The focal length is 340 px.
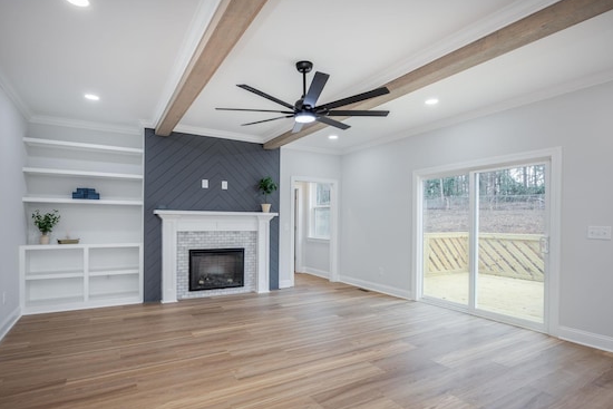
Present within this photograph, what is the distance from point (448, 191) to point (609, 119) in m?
1.94

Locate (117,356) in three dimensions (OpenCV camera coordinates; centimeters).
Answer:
(-173, 139, 306)

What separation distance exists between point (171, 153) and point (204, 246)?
1.56 metres

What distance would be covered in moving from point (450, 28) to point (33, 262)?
568 cm

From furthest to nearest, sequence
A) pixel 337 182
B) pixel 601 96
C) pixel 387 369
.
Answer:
1. pixel 337 182
2. pixel 601 96
3. pixel 387 369

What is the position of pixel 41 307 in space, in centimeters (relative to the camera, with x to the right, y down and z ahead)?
(-351, 136, 444)

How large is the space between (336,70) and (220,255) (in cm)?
358

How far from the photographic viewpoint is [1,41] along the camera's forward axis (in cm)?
286

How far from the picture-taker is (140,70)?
135 inches

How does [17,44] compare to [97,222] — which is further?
[97,222]

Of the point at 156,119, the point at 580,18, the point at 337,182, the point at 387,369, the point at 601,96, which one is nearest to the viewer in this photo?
the point at 580,18

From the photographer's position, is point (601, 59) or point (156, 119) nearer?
point (601, 59)

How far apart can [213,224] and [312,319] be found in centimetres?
232

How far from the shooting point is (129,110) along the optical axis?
4606 mm

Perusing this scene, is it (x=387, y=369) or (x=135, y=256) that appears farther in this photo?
(x=135, y=256)

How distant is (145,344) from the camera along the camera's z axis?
3.34 m

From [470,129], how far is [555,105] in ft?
3.26

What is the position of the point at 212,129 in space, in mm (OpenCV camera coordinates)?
(-1520, -1195, 5535)

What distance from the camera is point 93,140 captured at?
516 cm

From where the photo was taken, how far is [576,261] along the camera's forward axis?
3618 millimetres

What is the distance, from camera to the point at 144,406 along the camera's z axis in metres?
2.23

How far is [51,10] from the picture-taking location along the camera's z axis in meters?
2.44

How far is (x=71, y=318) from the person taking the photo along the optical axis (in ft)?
13.8
